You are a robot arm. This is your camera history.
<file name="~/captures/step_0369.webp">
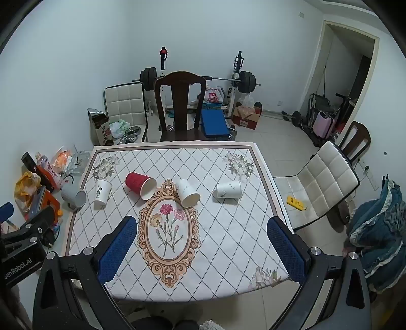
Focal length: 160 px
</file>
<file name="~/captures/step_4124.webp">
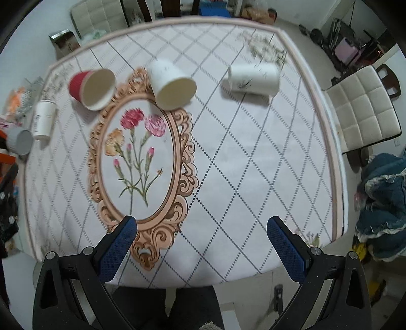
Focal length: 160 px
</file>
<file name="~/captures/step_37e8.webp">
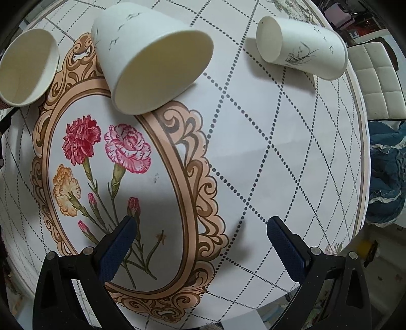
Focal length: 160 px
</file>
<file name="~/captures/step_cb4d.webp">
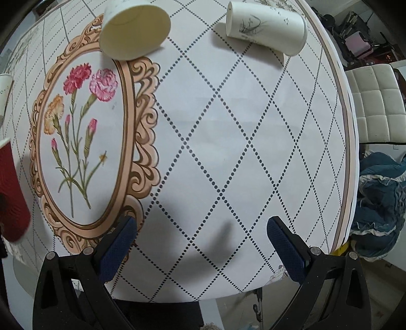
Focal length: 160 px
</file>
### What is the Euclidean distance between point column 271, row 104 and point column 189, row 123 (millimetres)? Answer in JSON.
{"estimate_mm": 102}

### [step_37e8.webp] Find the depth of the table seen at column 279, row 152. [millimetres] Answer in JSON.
{"estimate_mm": 119}

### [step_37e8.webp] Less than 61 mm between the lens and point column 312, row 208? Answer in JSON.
{"estimate": false}

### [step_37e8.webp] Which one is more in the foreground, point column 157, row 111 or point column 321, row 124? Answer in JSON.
{"estimate": "point column 157, row 111"}

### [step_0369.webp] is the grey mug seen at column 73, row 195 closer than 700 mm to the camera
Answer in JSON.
{"estimate": true}

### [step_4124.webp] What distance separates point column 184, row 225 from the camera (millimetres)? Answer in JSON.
{"estimate_mm": 249}

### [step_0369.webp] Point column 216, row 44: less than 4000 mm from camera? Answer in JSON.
{"estimate": true}

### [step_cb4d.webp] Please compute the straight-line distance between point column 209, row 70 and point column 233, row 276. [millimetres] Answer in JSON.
{"estimate_mm": 262}

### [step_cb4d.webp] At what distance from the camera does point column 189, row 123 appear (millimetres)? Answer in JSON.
{"estimate_mm": 152}

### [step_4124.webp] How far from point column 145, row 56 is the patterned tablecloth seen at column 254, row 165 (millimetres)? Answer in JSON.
{"estimate_mm": 356}

